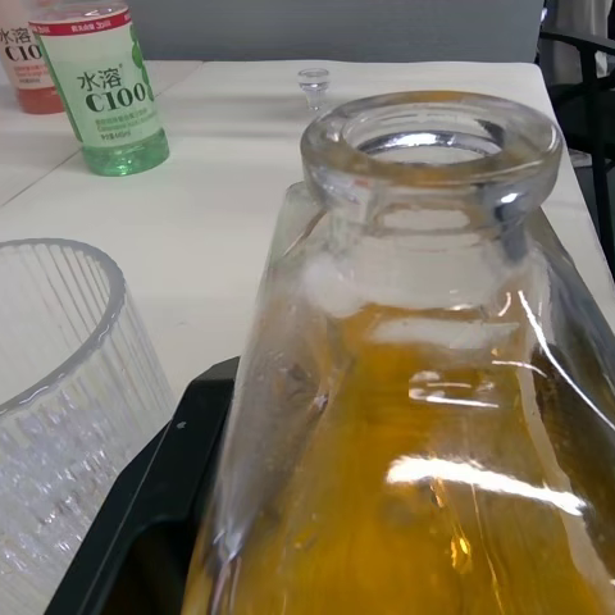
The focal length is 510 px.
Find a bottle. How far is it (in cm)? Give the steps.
Pixel: (90, 45)
Endpoints: (63, 98), (146, 71)
Size in the image = √((146 - 63)² + (98 - 71)²) = 87 px
Real size ≈ 5.9 cm
Depth = focal length · real size / size in the image = 510 · 5.9 / 87 = 34.6 cm
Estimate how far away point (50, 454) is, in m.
0.100
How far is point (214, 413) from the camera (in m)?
0.065
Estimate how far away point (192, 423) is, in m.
0.064
